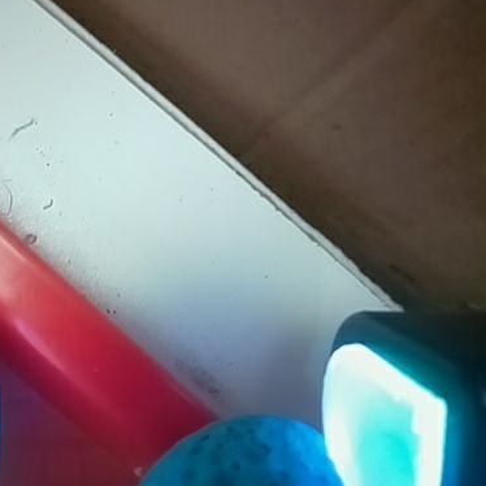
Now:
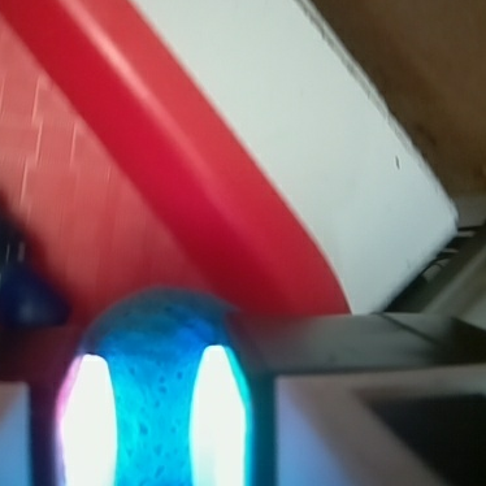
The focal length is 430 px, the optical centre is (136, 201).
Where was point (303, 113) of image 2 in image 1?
[269, 297]
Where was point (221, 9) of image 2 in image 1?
[164, 207]
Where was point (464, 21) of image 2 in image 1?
[421, 189]
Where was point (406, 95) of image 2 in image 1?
[373, 241]
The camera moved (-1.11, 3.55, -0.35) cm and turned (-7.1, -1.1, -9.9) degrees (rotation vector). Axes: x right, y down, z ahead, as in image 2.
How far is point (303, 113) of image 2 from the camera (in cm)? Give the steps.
Same point in image 1: (269, 297)
Lens distortion: small
With the camera's turn undone = (269, 297) rotated by (7.1, 1.1, 9.9) degrees = (261, 265)
Shift in y = 265 - 113 = 152 px
Pixels from centre = 265 - 201 = 64 px
Depth = (focal length × move down - pixels from centre × move ahead) / shift = (430 × 3.55 - 64 × (-0.35)) / 152 = (1526.5 - (-22.4)) / 152 = 1548.9 / 152 = 10.2 cm
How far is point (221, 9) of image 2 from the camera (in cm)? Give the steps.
Same point in image 1: (164, 207)
Lens distortion: small
With the camera's turn undone = (164, 207) rotated by (7.1, 1.1, 9.9) degrees = (176, 159)
Shift in y = 159 - 9 = 150 px
Pixels from centre = 159 - 201 = -42 px
Depth = (focal length × move down - pixels from centre × move ahead) / shift = (430 × 3.55 - (-42) × (-0.35)) / 150 = (1526.5 - 14.7) / 150 = 1511.8 / 150 = 10.1 cm
